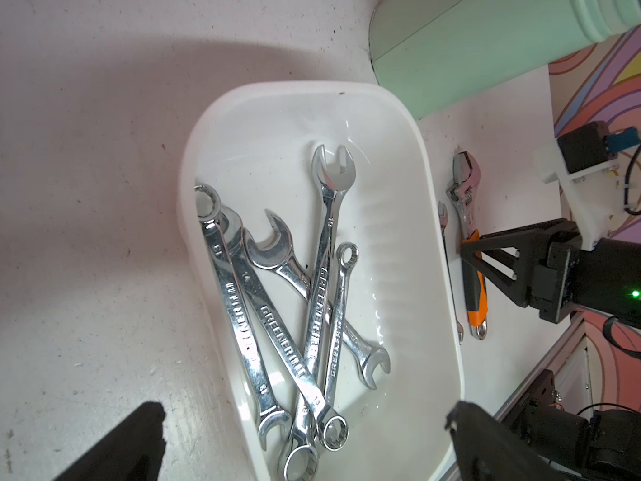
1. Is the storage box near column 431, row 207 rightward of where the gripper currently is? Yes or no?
Yes
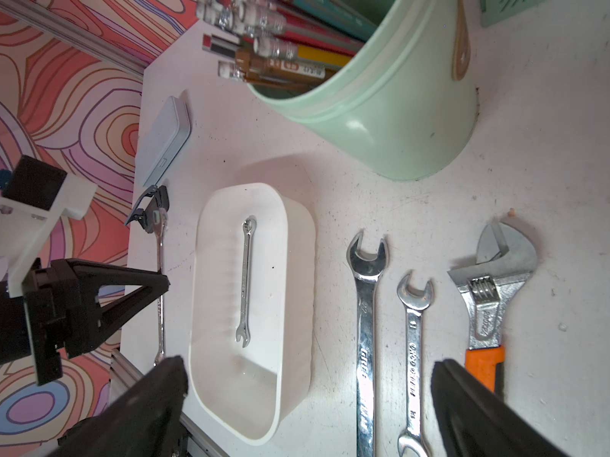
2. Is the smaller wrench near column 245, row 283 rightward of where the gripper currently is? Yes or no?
No
